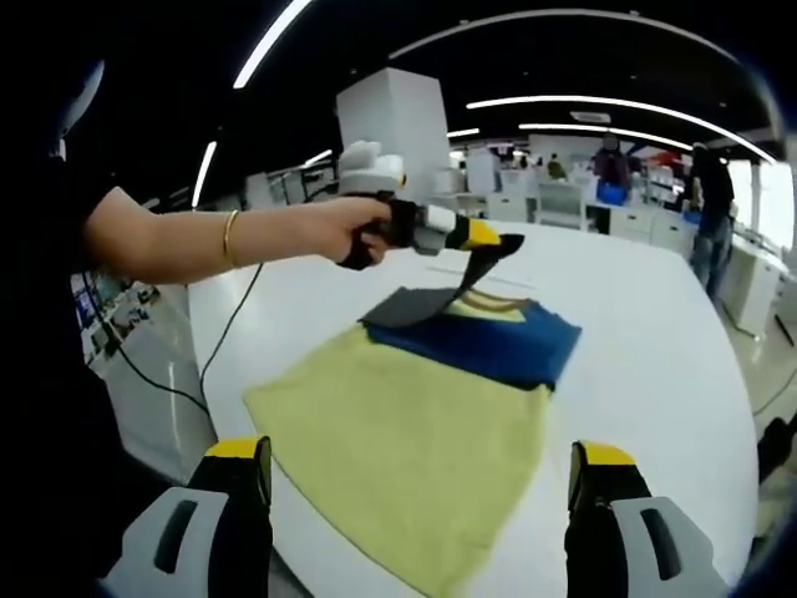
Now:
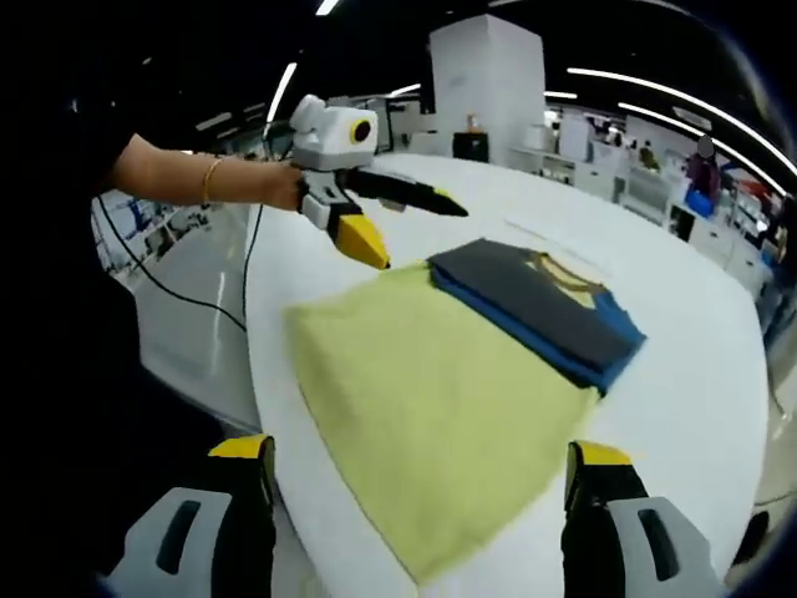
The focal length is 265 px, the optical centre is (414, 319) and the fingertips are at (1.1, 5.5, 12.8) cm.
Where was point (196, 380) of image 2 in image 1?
[172, 463]
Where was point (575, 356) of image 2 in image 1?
[518, 367]
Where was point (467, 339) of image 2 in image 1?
[415, 379]
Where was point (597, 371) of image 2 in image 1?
[542, 373]
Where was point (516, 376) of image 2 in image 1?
[466, 399]
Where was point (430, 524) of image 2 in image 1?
[436, 549]
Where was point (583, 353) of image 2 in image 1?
[524, 361]
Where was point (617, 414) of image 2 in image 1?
[571, 404]
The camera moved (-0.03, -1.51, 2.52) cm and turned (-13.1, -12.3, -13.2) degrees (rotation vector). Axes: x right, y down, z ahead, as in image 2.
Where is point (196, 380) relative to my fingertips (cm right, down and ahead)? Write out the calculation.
Same point in image 1: (172, 463)
Lens distortion: too large to triangulate
Depth ≈ 20.0 cm
Right of the camera ≈ -22.7 cm
Down from the camera ≈ 6.3 cm
Offset = (right, down, depth) - fingertips = (-22.7, 6.3, 20.0) - (1.1, 5.5, 12.8) = (-23.8, 0.8, 7.2) cm
Between the fingers? no
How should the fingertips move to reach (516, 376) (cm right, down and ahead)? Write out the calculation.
Same point in image 1: (466, 399)
Lens distortion: small
Corrected for the turn = (466, 399) rotated by (13.1, 12.3, 13.2) degrees = (511, 356)
Shift in y = 356 - 376 = -20 px
Pixels from centre = 356 - 319 = 37 px
Depth = (focal length * move down - pixels from centre * move ahead) / shift = (265 * (-1.51) - 37 * 2.52) / (-20) = (-400.15 - 93.24) / (-20) = -493.39 / (-20) = 24.7 cm
Right of the camera ≈ 10.2 cm
Down from the camera ≈ 5.7 cm
Offset = (right, down, depth) - fingertips = (10.2, 5.7, 24.7) - (1.1, 5.5, 12.8) = (9.1, 0.2, 11.9) cm
Between the fingers? no
